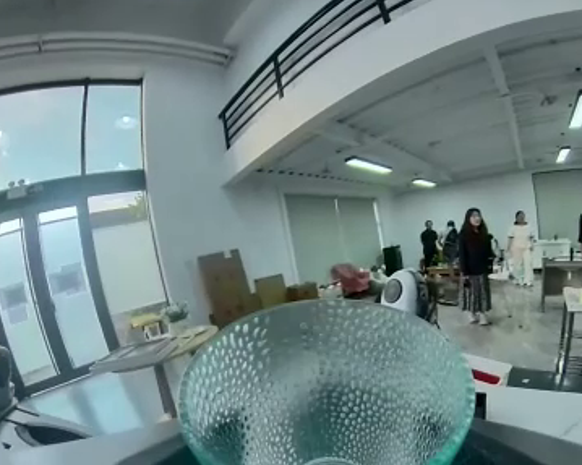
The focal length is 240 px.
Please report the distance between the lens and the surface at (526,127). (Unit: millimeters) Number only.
2849
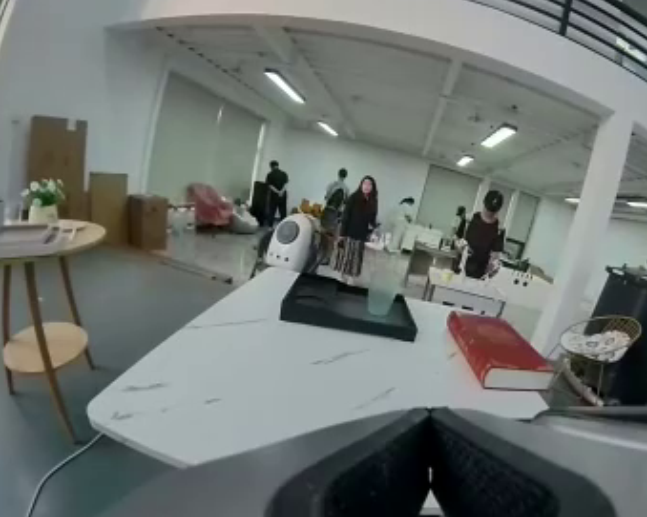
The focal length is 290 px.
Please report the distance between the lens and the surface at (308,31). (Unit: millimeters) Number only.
2730
